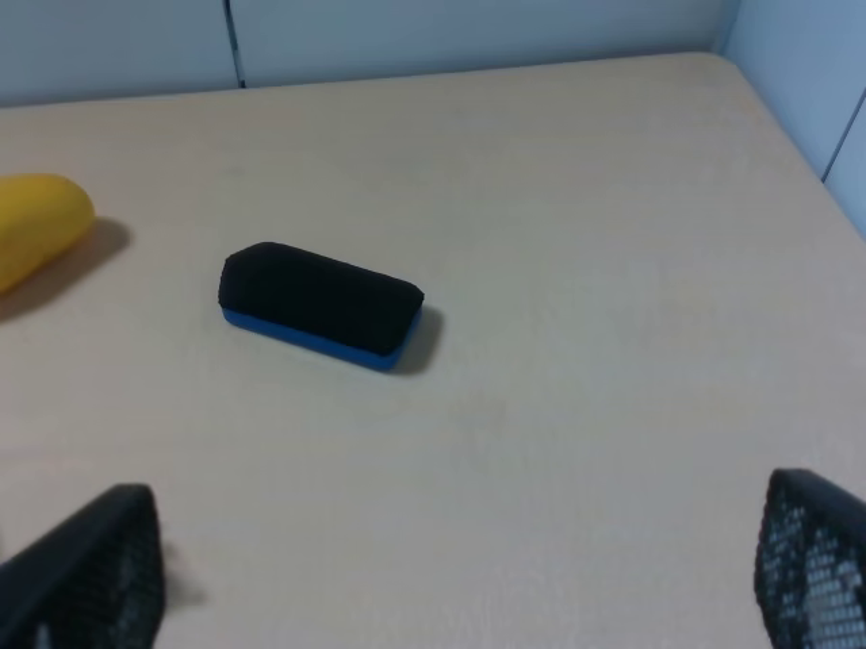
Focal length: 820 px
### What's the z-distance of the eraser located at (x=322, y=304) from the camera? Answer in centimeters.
About 47.4 cm

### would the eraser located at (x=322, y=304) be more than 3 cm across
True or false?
True

